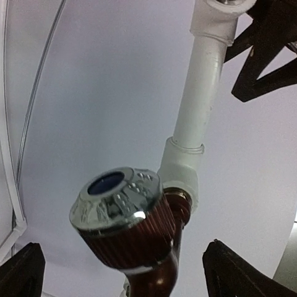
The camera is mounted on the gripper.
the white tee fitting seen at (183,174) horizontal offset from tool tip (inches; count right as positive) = 2
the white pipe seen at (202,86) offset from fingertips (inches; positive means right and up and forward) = [2, 3, 3]
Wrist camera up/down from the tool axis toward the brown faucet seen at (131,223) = up
